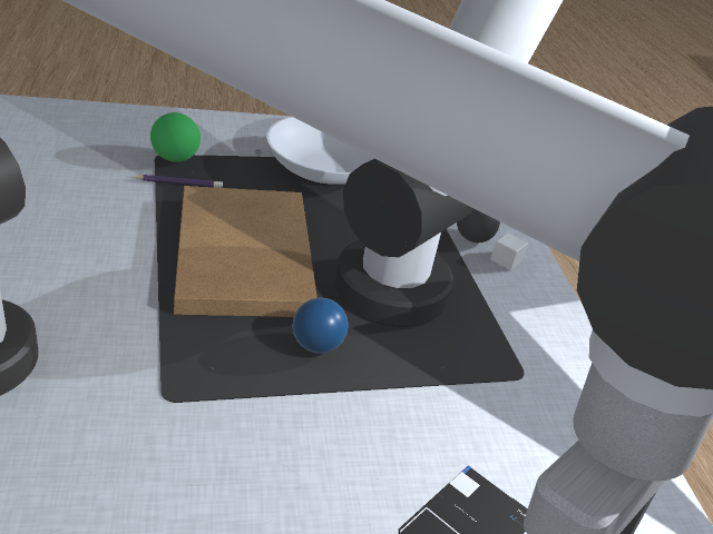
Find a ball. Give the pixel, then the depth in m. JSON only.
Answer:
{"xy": [320, 325], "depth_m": 0.744}

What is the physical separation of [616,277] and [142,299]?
615 millimetres

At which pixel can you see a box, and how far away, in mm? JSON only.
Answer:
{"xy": [243, 254], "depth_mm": 860}

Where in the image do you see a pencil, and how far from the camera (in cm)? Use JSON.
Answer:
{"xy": [179, 180], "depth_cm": 99.9}

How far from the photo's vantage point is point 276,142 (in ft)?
3.569

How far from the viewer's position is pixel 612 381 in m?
0.336

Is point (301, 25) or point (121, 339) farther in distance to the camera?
point (121, 339)

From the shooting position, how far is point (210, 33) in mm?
352

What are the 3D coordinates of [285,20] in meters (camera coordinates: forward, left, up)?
(0.337, 0.032, 0.110)

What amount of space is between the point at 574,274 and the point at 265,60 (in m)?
2.093

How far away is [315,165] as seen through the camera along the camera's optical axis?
1.092m

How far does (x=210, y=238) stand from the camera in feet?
2.871

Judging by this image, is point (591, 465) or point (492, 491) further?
point (492, 491)

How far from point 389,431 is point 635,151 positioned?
1.535ft

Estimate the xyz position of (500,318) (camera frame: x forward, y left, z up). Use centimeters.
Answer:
(87.4, -16.8, -6.0)

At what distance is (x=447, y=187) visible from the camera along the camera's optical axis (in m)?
0.336

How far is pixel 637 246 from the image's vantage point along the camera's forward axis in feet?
0.927

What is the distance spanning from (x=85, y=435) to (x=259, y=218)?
35.6 cm

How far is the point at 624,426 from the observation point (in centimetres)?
34.3
